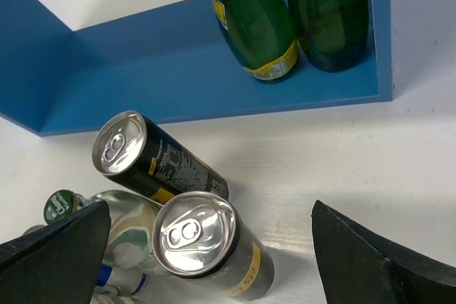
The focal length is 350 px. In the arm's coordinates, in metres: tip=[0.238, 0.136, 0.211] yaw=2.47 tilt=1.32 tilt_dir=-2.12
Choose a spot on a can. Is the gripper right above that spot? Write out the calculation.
Can: at (202, 242)
Spot straight below the gripper: (316, 271)
Gap right in the image ≈ -0.036 m
Gap up in the image ≈ 0.002 m
Image right, in the arm's axes = (cos(yaw), sin(yaw)) = (cos(2.47), sin(2.47)) = (-0.783, 0.622)
Image up, in the arm's axes = (-sin(yaw), cos(yaw)) = (-0.622, -0.783)
Move = gap right × image right + gap up × image up = -0.036 × (-0.783, 0.622) + 0.002 × (-0.622, -0.783) = (0.027, -0.024) m
Target = tip + move = (0.238, 0.136) + (0.027, -0.024) = (0.265, 0.112) m
Distance to move = √(0.027² + (-0.024)²) = 0.036 m
Lined up (within 0.02 m)? 0.036 ≥ 0.02, so no
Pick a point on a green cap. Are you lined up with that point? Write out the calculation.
Green cap: at (63, 201)
Spot straight below the gripper: (316, 271)
Gap right in the image ≈ -0.133 m
Gap up in the image ≈ 0.034 m
Image right, in the arm's axes = (cos(yaw), sin(yaw)) = (cos(2.47), sin(2.47)) = (-0.783, 0.622)
Image up, in the arm's axes = (-sin(yaw), cos(yaw)) = (-0.622, -0.783)
Move = gap right × image right + gap up × image up = -0.133 × (-0.783, 0.622) + 0.034 × (-0.622, -0.783) = (0.083, -0.109) m
Target = tip + move = (0.238, 0.136) + (0.083, -0.109) = (0.321, 0.027) m
Distance to move = √(0.083² + (-0.109)²) = 0.137 m
Lined up (within 0.02 m)? 0.137 ≥ 0.02, so no
